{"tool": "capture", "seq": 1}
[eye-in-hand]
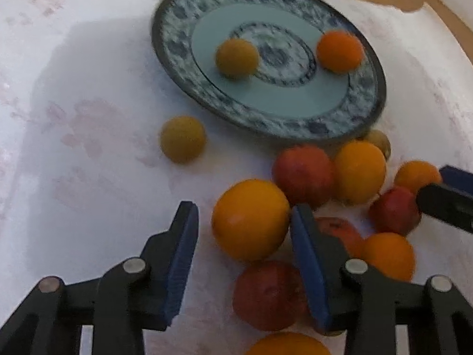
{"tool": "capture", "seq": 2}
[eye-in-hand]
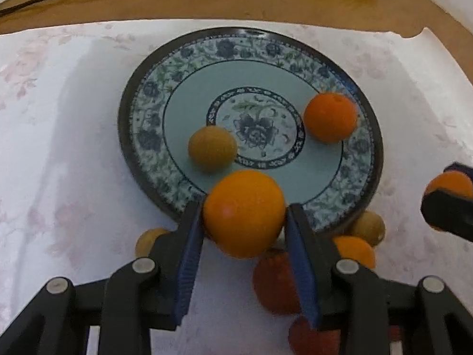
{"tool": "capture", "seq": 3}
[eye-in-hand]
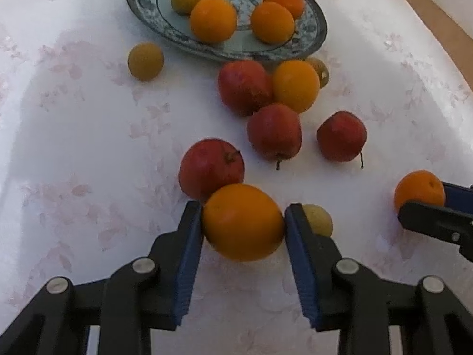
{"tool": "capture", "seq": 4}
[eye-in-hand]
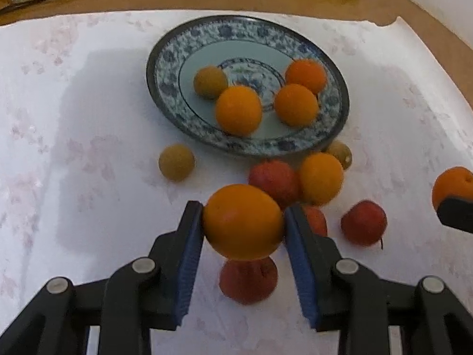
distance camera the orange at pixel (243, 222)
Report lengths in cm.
~10.4 centimeters

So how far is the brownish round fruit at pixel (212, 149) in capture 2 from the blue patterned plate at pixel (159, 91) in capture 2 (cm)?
~6.5 centimeters

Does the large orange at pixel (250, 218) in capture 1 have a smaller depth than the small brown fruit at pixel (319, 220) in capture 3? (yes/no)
yes

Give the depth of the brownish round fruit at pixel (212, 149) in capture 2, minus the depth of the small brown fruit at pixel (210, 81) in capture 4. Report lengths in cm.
-6.3 centimeters

